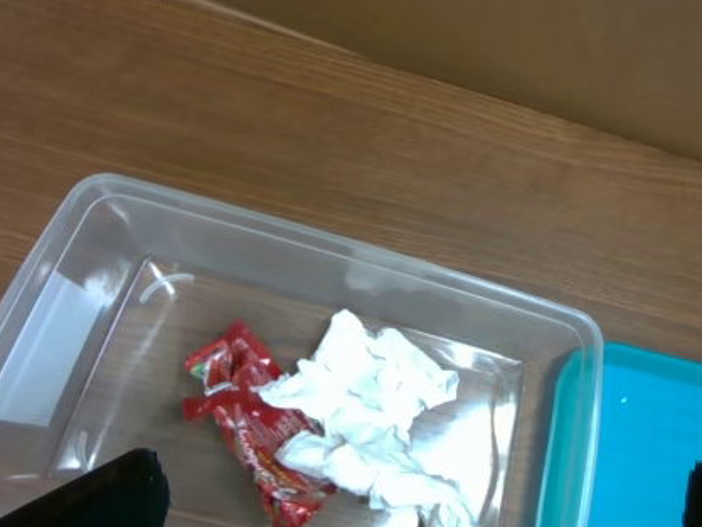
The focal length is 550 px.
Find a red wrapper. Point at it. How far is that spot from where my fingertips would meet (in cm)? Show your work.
Where the fingertips would meet: pixel (422, 480), depth ≈ 9.5 cm
Red wrapper: pixel (233, 366), depth ≈ 35.2 cm
Forward = object depth - fingertip depth = 35.2 - 9.5 = 25.7 cm
Right of the fingertips ≈ -12.5 cm
Down from the fingertips ≈ 1.8 cm
Distance = √(forward² + right² + down²) = √(25.7² + (-12.5)² + 1.8²) = 28.6 cm
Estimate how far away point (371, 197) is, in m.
0.443
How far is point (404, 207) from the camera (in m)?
0.446
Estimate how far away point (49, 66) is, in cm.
42.8
